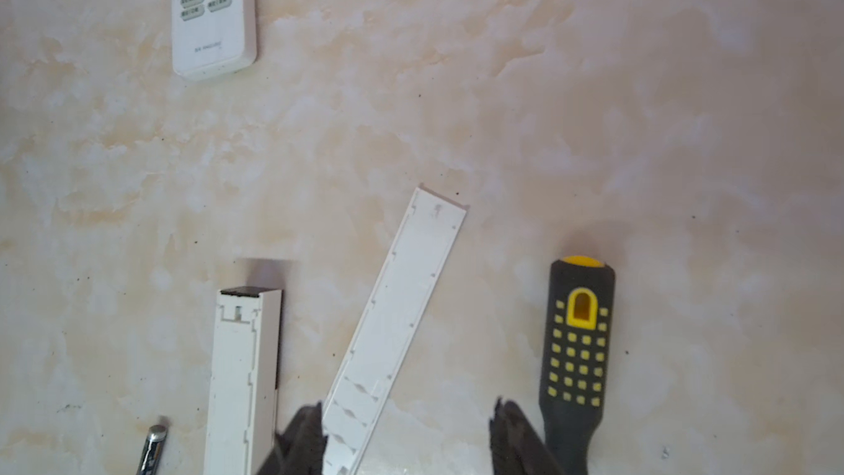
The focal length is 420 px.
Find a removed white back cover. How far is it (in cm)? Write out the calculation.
Position in the image: (426, 233)
Endpoints: (356, 328), (406, 350)
Apparent size = √((406 − 356)² + (350 − 328)²) = 55 px
Real size ≈ 2.8 cm
Depth = focal length × real size ÷ apparent size = 420 × 2.8 ÷ 55 = 21.4 cm
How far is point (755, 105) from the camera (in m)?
0.180
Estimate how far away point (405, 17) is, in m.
0.235
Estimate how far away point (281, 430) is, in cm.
23.1
